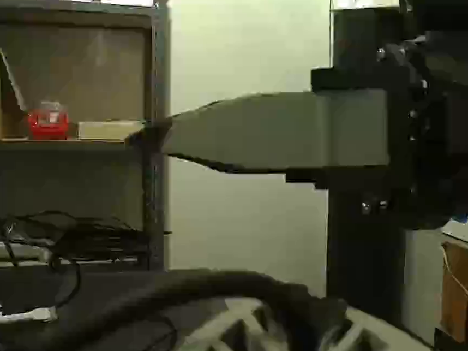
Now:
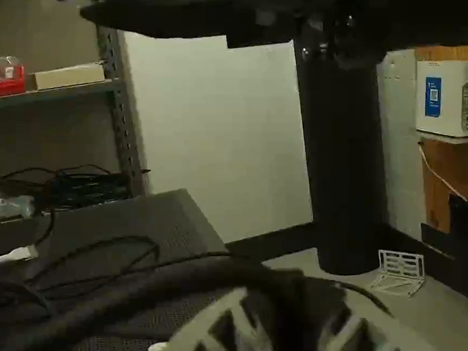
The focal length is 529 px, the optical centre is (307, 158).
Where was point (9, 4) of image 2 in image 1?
[64, 51]
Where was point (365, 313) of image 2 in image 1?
on the gripper
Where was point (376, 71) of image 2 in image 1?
hidden
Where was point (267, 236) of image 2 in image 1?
hidden
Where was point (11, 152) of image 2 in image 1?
[40, 192]
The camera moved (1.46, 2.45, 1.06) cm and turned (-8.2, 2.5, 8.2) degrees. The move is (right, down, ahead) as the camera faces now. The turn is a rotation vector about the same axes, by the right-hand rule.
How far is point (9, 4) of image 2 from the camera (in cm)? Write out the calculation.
Match in image 1: (64, 51)
Lens distortion: too large to triangulate
Depth ≈ 156.2 cm
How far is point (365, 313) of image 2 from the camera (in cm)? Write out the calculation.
Match in image 1: it moves with the camera, so can't triangulate
Depth ≈ 10.6 cm
